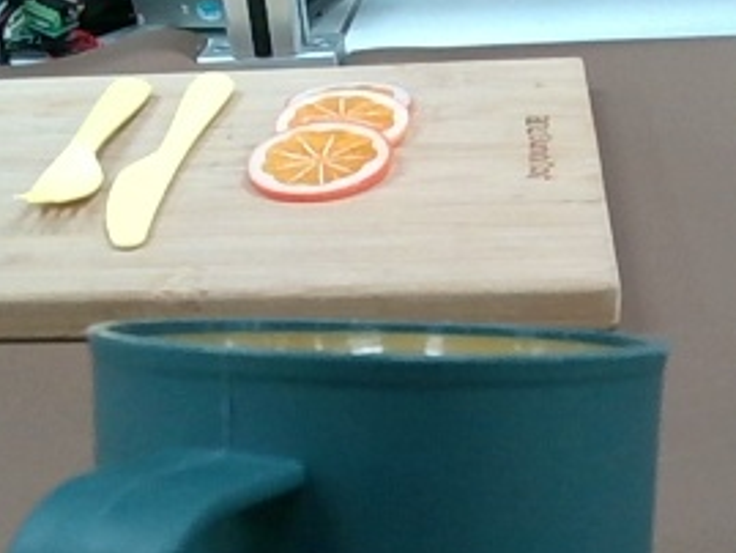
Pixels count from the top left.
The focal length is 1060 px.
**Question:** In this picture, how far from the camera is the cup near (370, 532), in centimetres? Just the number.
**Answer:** 10.8

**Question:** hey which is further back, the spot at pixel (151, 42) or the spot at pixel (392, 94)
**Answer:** spot at pixel (151, 42)

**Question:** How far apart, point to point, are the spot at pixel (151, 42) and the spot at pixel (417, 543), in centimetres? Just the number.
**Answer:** 61.4

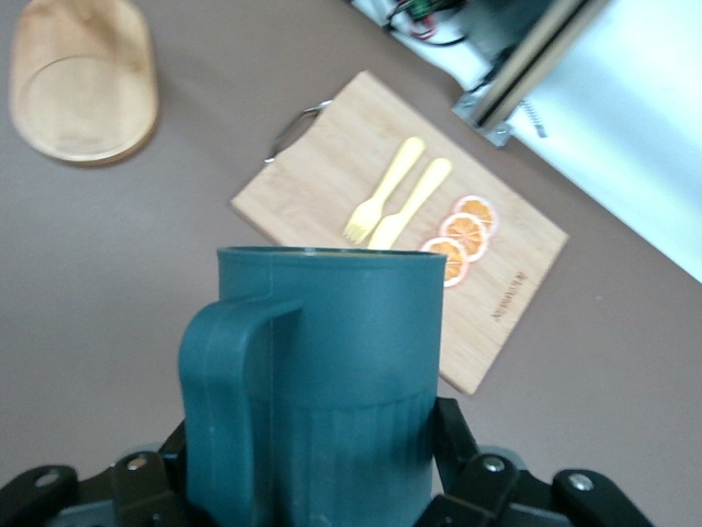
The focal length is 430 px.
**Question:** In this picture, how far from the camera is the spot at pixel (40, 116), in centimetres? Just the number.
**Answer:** 43.6

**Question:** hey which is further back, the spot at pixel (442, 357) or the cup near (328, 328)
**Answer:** spot at pixel (442, 357)

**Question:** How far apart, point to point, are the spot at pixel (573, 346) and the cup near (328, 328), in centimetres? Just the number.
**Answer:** 48.2

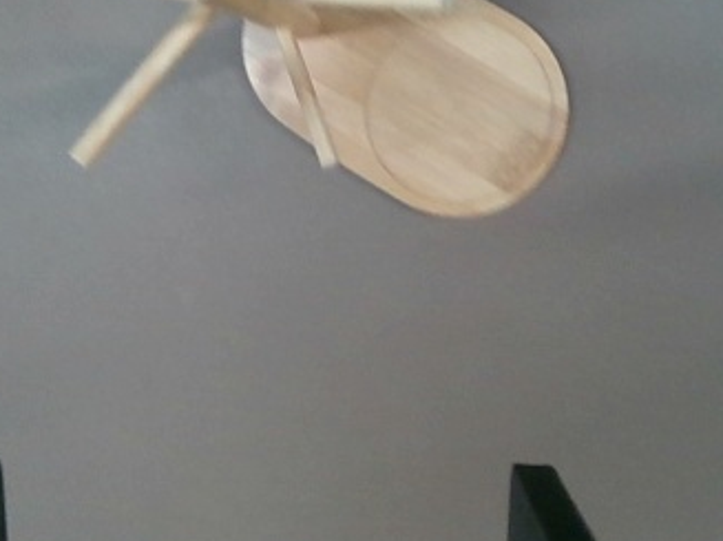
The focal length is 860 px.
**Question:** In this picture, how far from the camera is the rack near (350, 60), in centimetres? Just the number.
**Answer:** 54.5

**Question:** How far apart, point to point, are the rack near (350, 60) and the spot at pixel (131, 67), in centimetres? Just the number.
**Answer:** 15.0

